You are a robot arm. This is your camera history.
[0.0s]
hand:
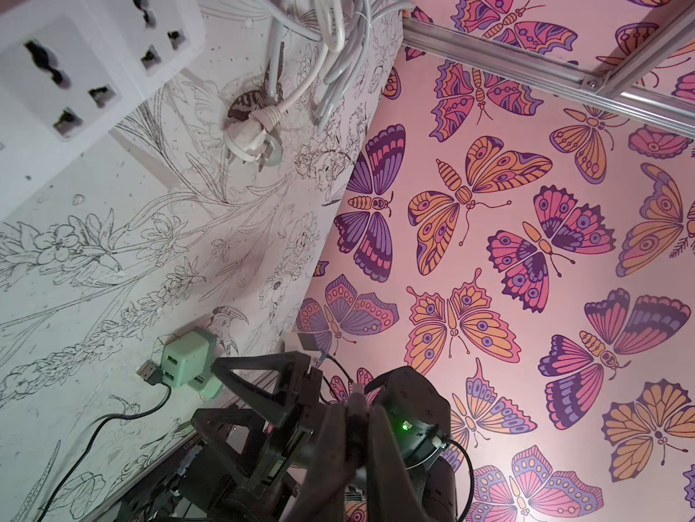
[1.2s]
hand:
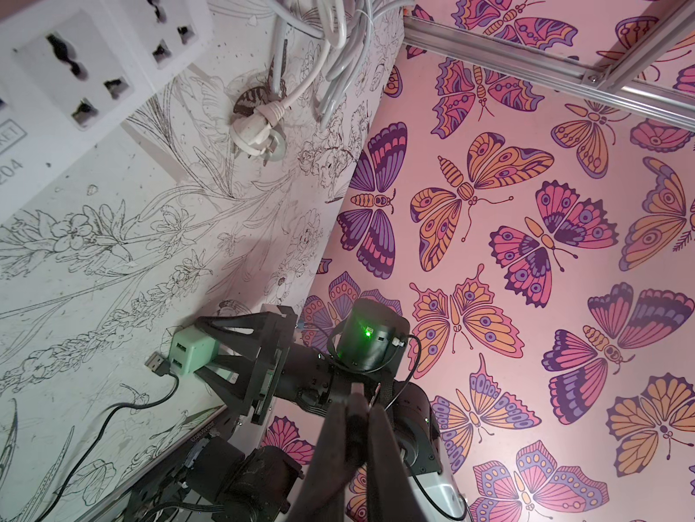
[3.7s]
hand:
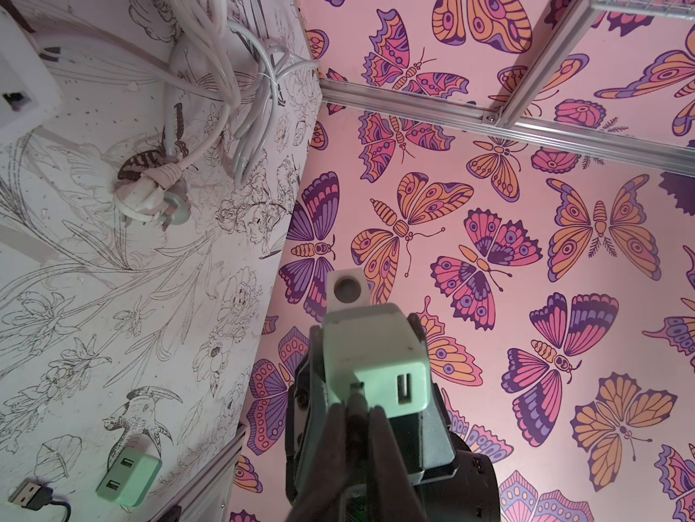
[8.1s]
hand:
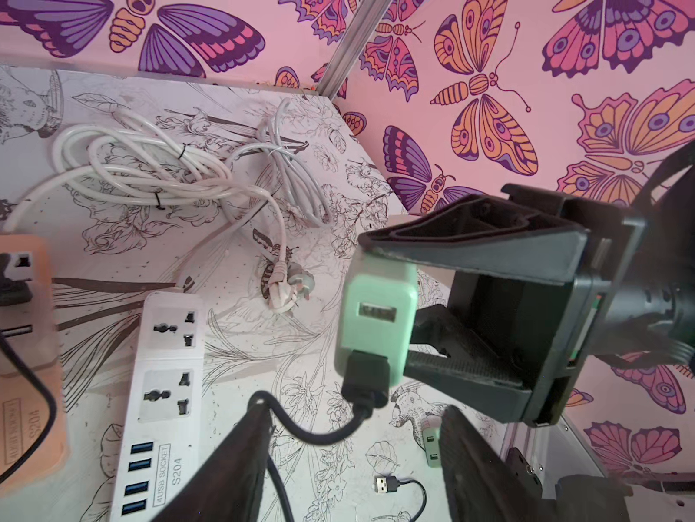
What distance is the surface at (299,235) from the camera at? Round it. 43 centimeters
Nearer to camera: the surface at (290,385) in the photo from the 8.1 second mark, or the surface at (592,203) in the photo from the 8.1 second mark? the surface at (592,203) in the photo from the 8.1 second mark
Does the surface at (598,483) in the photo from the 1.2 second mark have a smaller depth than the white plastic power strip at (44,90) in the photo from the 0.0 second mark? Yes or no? no
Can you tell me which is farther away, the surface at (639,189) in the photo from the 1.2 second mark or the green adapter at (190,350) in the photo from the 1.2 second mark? the surface at (639,189) in the photo from the 1.2 second mark
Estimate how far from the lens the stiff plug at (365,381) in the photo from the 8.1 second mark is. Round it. 10 centimeters
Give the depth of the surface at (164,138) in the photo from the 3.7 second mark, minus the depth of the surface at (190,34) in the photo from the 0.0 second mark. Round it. 11 centimeters
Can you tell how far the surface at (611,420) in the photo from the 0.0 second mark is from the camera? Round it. 57 centimeters
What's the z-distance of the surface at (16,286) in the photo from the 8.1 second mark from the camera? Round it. 17 centimeters
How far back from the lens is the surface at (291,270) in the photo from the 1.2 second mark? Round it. 52 centimeters
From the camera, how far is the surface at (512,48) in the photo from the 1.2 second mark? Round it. 56 centimeters
